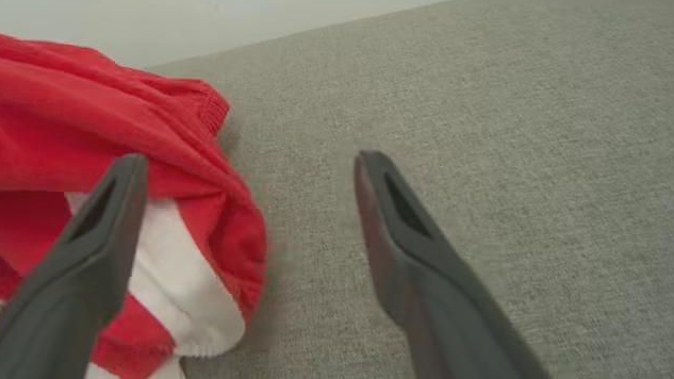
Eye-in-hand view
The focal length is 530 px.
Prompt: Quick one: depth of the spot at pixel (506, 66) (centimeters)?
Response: 30.3 centimetres

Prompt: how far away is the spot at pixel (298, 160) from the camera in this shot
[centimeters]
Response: 26.4 centimetres

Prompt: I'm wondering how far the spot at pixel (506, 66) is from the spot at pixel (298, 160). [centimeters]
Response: 13.3 centimetres

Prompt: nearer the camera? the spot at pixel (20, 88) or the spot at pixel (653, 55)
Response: The spot at pixel (20, 88)

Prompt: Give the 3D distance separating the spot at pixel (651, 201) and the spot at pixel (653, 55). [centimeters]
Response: 11.9 centimetres

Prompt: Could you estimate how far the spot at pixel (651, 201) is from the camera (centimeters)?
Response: 21.8 centimetres

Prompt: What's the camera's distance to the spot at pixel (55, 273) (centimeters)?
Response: 7.5 centimetres

